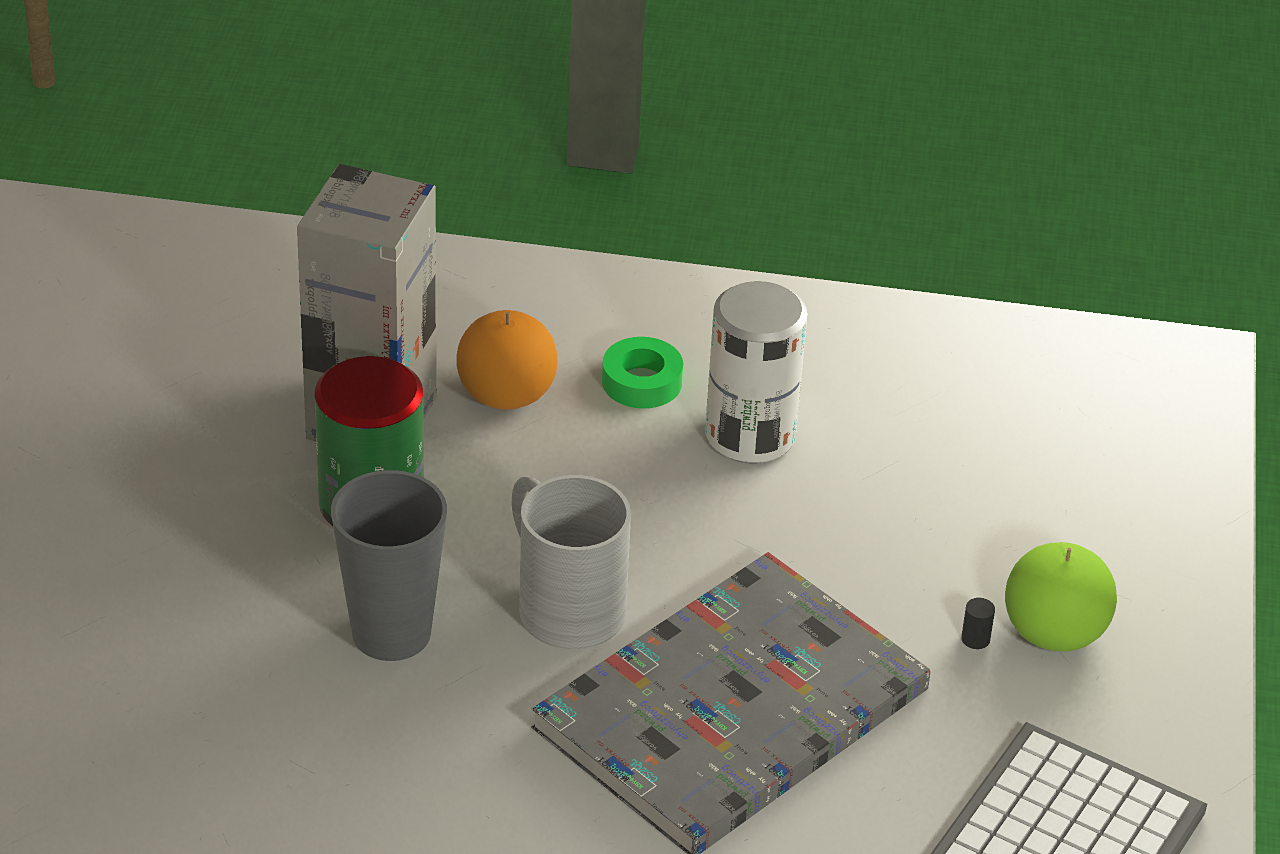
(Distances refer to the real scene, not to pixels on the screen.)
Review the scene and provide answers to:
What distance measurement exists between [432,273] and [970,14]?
2.07 meters

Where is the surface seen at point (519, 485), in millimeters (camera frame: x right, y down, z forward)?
(-82, 40, 2128)

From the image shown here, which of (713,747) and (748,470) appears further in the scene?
(748,470)

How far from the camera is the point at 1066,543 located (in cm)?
211.8

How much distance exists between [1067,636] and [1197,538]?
17.8 centimetres

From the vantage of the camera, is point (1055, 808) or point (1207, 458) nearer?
point (1055, 808)

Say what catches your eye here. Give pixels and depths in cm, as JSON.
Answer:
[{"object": "can", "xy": [366, 423], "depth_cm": 211.5}]

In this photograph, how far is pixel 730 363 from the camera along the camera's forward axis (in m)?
2.20

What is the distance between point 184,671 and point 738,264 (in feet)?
5.72

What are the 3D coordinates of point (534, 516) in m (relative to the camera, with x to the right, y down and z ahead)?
(-0.071, 0.060, 2.109)

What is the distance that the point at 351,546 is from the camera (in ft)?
6.64

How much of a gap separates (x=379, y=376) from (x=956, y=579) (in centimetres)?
42.4

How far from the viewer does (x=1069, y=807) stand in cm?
200.2

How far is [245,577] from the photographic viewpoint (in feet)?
7.07

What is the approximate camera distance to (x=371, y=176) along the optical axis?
217.6 cm

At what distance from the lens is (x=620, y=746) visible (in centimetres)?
202.5

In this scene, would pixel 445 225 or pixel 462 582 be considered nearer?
pixel 462 582

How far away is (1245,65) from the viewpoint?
4090mm
